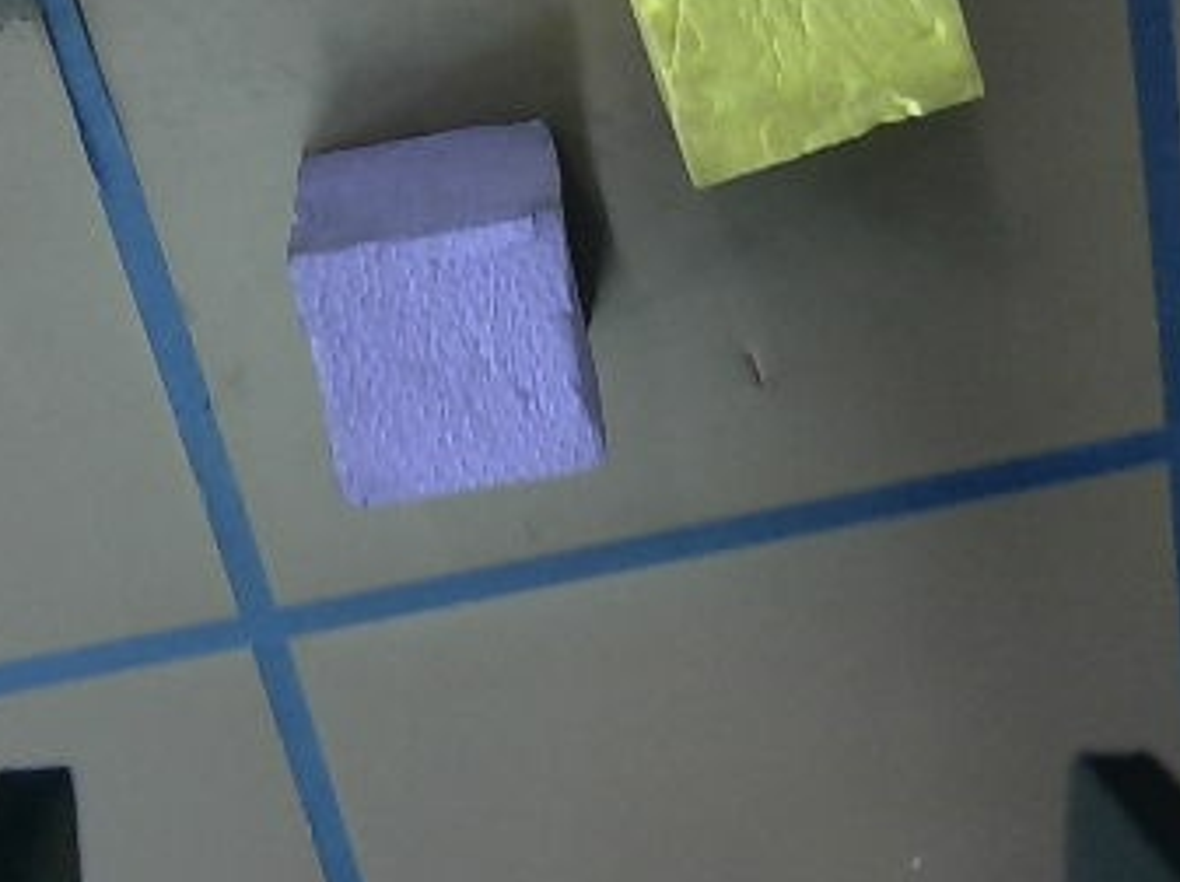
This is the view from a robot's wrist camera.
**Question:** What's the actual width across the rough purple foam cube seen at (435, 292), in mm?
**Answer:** 55 mm

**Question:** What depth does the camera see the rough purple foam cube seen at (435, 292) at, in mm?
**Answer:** 325 mm

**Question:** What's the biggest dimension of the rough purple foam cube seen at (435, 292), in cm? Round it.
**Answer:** 8 cm

